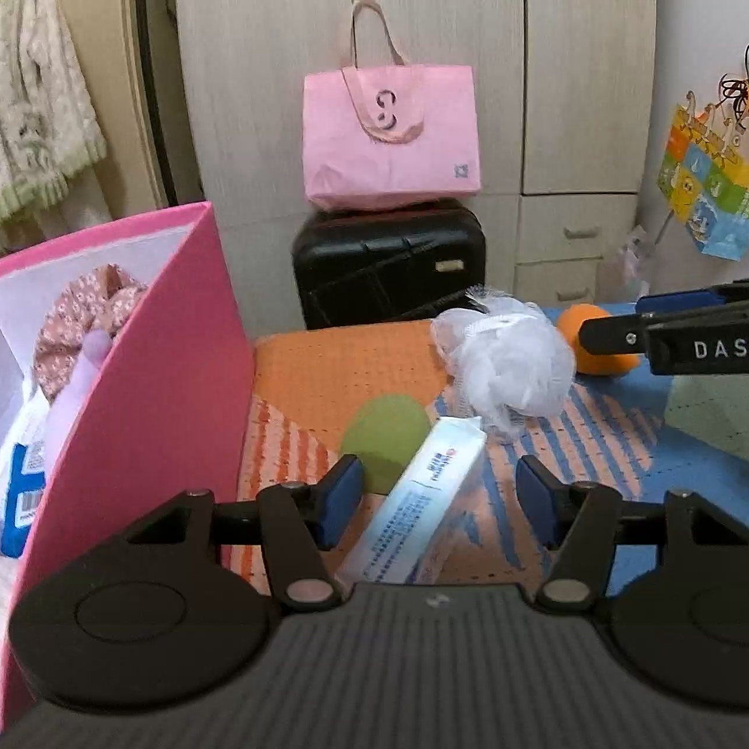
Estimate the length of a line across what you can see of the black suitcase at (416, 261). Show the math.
Real size ~ 34.6 cm
Endpoints: (294, 273), (485, 255)
Apparent size = sqrt((485 - 294)**2 + (273 - 255)**2) = 192 px
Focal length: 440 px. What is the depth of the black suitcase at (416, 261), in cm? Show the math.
Depth = focal length * real size / apparent size = 440 * 34.6 / 192 = 79.3 cm
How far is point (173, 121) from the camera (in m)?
0.813
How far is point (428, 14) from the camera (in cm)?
66.0
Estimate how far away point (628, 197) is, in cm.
101.6
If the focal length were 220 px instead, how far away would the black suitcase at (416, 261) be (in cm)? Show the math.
Depth = focal length * real size / apparent size = 220 * 34.6 / 192 = 39.6 cm
